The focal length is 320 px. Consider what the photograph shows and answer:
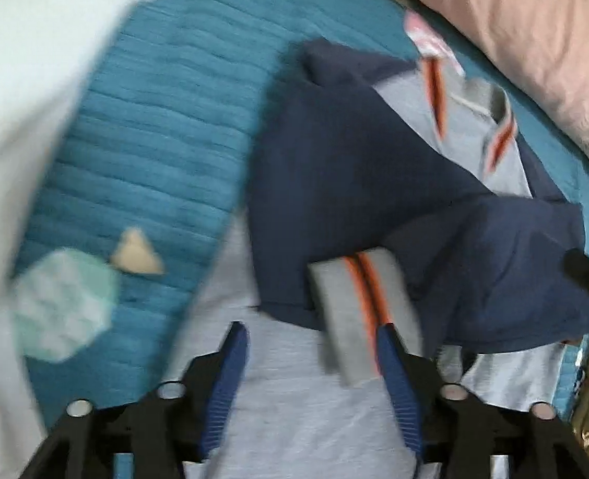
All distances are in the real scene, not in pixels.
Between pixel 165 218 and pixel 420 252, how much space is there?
17.0 centimetres

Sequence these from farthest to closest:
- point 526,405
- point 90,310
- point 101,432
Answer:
point 526,405 > point 90,310 > point 101,432

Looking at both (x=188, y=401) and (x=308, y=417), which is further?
(x=308, y=417)

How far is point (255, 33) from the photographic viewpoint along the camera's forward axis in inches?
7.99

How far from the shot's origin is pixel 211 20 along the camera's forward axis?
18.9cm

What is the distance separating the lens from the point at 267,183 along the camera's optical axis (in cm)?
20.4

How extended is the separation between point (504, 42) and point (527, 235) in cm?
20.5

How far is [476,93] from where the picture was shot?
27.3cm

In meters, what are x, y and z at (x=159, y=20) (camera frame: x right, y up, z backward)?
(-0.099, 0.159, -0.179)

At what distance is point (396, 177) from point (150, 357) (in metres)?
0.206

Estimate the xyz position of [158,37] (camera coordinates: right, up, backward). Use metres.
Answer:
(-0.096, 0.140, -0.178)

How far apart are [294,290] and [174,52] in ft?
0.588

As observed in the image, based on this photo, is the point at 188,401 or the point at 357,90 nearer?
the point at 188,401

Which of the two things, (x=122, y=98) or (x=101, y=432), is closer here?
(x=101, y=432)

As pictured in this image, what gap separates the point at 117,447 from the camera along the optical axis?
64mm

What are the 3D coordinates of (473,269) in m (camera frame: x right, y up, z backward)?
(0.133, -0.021, -0.214)

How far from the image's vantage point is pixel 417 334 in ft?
0.653

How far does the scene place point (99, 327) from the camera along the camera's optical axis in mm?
172

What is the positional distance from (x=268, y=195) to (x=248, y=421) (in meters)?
0.148

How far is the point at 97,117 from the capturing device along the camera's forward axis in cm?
17.2

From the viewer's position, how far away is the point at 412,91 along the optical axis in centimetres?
23.9

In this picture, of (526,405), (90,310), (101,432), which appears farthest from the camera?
(526,405)

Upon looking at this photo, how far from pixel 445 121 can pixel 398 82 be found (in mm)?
57
